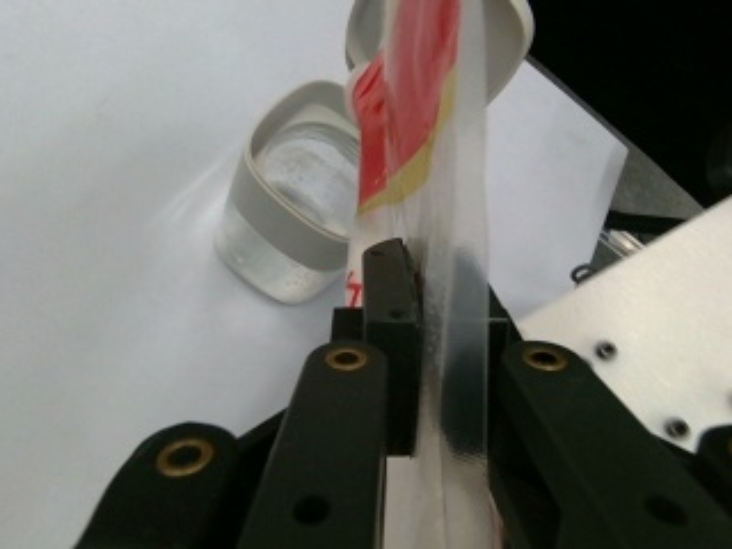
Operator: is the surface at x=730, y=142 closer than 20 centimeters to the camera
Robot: no
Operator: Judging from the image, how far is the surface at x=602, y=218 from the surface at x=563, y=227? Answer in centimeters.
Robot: 4.9 centimeters or so.
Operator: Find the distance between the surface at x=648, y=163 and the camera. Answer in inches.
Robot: About 57.6 inches.
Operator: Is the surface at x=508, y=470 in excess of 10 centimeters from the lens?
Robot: no
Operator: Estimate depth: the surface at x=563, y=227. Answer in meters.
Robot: That's 0.413 meters.
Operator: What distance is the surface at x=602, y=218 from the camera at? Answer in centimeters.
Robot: Roughly 43.4 centimeters.
